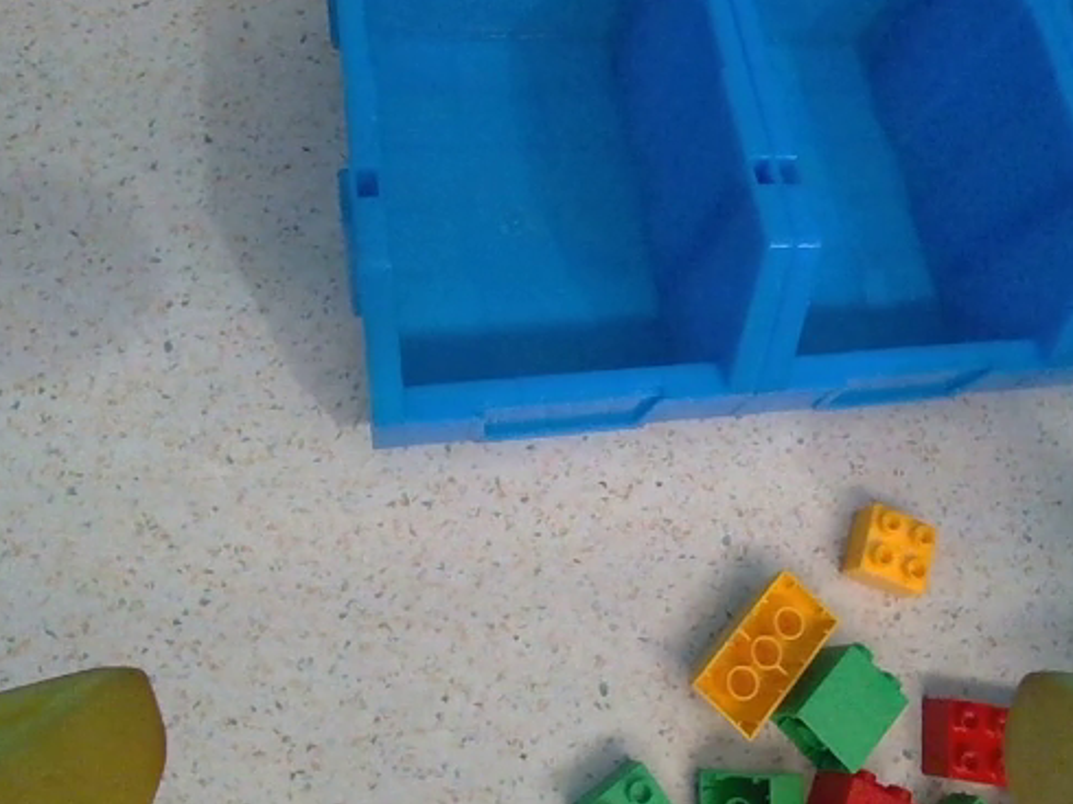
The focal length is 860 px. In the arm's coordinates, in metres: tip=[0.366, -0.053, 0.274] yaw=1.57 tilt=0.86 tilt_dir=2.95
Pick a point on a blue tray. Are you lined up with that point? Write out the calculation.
Blue tray: pixel (526, 408)
Where the gripper would land if lowered vertically: (434, 728)
Offset right in the picture: about 0.024 m
Offset up in the picture: about 0.115 m
Picture right, in the arm's axes = (cos(yaw), sin(yaw)) = (cos(1.57), sin(1.57)) = (0.001, 1.000)
Picture up, in the arm's axes = (-sin(yaw), cos(yaw)) = (-1.000, 0.001)
Move = offset right * picture right + offset up * picture up = 0.024 * (0.001, 1.000) + 0.115 * (-1.000, 0.001) = (-0.115, 0.024) m
Target = tip + move = (0.366, -0.053) + (-0.115, 0.024) = (0.251, -0.029) m
Distance to move = sqrt((-0.115)^2 + 0.024^2) = 0.117 m
Lined up (within 0.02 m)? 0.117 >= 0.02, so no
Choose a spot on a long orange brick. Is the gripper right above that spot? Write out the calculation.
Long orange brick: pixel (765, 651)
Where the gripper would land if lowered vertically: (434, 728)
Offset right in the picture: about 0.132 m
Offset up in the picture: about 0.032 m
Picture right, in the arm's axes = (cos(yaw), sin(yaw)) = (cos(1.57), sin(1.57)) = (0.001, 1.000)
Picture up, in the arm's axes = (-sin(yaw), cos(yaw)) = (-1.000, 0.001)
Move = offset right * picture right + offset up * picture up = 0.132 * (0.001, 1.000) + 0.032 * (-1.000, 0.001) = (-0.032, 0.132) m
Target = tip + move = (0.366, -0.053) + (-0.032, 0.132) = (0.334, 0.079) m
Distance to move = sqrt((-0.032)^2 + 0.132^2) = 0.136 m
Lined up (within 0.02 m)? 0.136 >= 0.02, so no
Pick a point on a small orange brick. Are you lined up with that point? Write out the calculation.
Small orange brick: pixel (890, 548)
Where the gripper would land if lowered vertically: (434, 728)
Offset right in the picture: about 0.191 m
Offset up in the picture: about 0.076 m
Picture right, in the arm's axes = (cos(yaw), sin(yaw)) = (cos(1.57), sin(1.57)) = (0.001, 1.000)
Picture up, in the arm's axes = (-sin(yaw), cos(yaw)) = (-1.000, 0.001)
Move = offset right * picture right + offset up * picture up = 0.191 * (0.001, 1.000) + 0.076 * (-1.000, 0.001) = (-0.076, 0.191) m
Target = tip + move = (0.366, -0.053) + (-0.076, 0.191) = (0.290, 0.138) m
Distance to move = sqrt((-0.076)^2 + 0.191^2) = 0.206 m
Lined up (within 0.02 m)? 0.206 >= 0.02, so no
